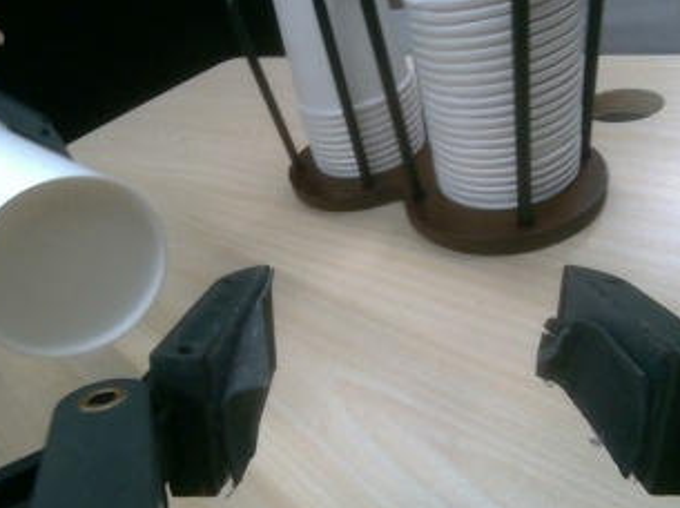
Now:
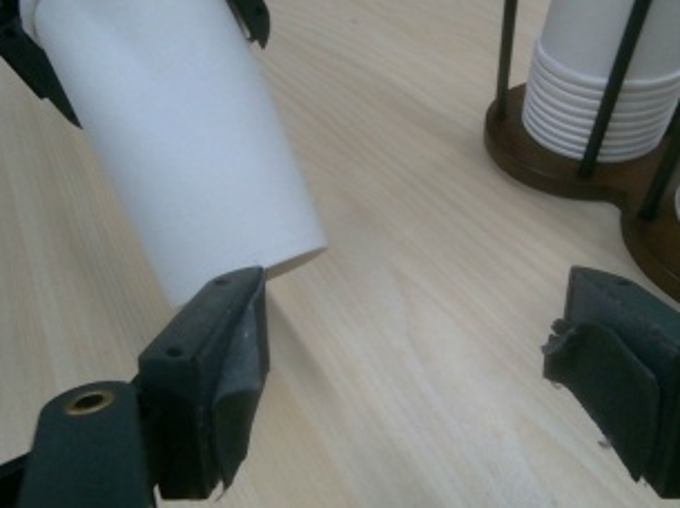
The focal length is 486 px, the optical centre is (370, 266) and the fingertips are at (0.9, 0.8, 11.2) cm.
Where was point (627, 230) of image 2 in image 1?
[411, 215]
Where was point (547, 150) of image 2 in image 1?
[337, 179]
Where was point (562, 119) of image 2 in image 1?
[333, 149]
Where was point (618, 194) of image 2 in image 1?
[397, 191]
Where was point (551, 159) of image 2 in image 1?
[343, 184]
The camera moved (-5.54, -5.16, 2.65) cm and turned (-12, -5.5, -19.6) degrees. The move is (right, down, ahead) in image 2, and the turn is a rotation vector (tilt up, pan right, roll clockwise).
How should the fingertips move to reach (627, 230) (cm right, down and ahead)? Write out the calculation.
Same point in image 1: (411, 215)
Lens distortion: small
Without the rotation = (411, 215) rotated by (12, 5.5, 19.6) degrees = (494, 135)
Parallax in x = 494 - 627 = -133 px
Pixels from centre = 494 - 370 = 124 px
Depth = (focal length × move right - pixels from centre × move ahead) / parallax = (486 × (-5.54) - 124 × 2.65) / (-133) = (-2692.44 - 328.6) / (-133) = -3021.04 / (-133) = 22.7 cm
Right of the camera = (x - centre x) × depth / focal length = (627 - 370) × 22.7 / 486 = 12.0 cm
Down from the camera = (y - centre y) × depth / focal length = (230 - 266) × 22.7 / 486 = -1.7 cm
Offset = (right, down, depth) - fingertips = (12.0, -1.7, 22.7) - (0.9, 0.8, 11.2) = (11.1, -2.5, 11.5) cm
Between the fingers? no
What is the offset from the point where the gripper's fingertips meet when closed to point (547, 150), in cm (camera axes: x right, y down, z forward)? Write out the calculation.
Same point in image 1: (337, 179)
Lens distortion: small
Without the rotation = (337, 179) rotated by (12, 5.5, 19.6) degrees = (434, 72)
Parallax in x = 434 - 547 = -113 px
Pixels from centre = 434 - 370 = 64 px
Depth = (focal length × move right - pixels from centre × move ahead) / parallax = (486 × (-5.54) - 64 × 2.65) / (-113) = (-2692.44 - 169.6) / (-113) = -2862.04 / (-113) = 25.3 cm
Right of the camera = (x - centre x) × depth / focal length = (547 - 370) × 25.3 / 486 = 9.2 cm
Down from the camera = (y - centre y) × depth / focal length = (150 - 266) × 25.3 / 486 = -6.0 cm
Offset = (right, down, depth) - fingertips = (9.2, -6.0, 25.3) - (0.9, 0.8, 11.2) = (8.3, -6.8, 14.1) cm
Between the fingers? no
